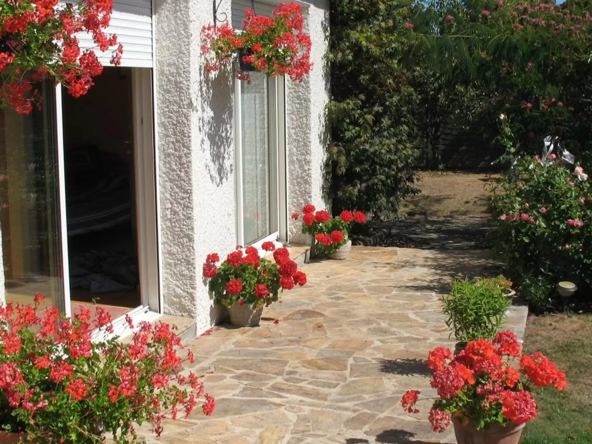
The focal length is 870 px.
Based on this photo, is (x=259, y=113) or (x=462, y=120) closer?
(x=259, y=113)

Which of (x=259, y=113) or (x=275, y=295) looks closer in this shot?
(x=275, y=295)

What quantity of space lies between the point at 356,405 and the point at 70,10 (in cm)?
320

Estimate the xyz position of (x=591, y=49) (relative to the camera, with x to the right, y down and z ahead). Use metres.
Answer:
(3.87, -2.27, 11.27)

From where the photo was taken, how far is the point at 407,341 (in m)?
7.48

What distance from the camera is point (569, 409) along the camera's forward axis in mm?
6075

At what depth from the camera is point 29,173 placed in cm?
566

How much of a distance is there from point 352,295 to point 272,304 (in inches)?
37.5

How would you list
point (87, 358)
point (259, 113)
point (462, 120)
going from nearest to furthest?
point (87, 358) → point (259, 113) → point (462, 120)

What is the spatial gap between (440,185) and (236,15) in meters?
10.6

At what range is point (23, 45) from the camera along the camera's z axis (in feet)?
14.0

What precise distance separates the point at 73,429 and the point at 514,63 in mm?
9012

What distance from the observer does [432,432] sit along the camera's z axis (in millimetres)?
5540

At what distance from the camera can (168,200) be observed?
7.40 meters

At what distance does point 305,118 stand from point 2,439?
7279 millimetres

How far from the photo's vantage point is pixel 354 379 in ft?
21.4

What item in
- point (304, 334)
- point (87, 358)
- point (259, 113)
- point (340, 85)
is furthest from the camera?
point (340, 85)

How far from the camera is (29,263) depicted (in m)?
5.78

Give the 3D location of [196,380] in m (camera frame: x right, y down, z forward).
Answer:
(-0.56, 0.89, 4.92)

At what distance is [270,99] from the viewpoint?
10.4 meters

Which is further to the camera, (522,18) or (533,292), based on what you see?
(522,18)

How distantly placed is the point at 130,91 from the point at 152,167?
0.74 metres

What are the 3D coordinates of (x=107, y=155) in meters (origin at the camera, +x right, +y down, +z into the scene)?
(-1.74, -0.62, 8.13)
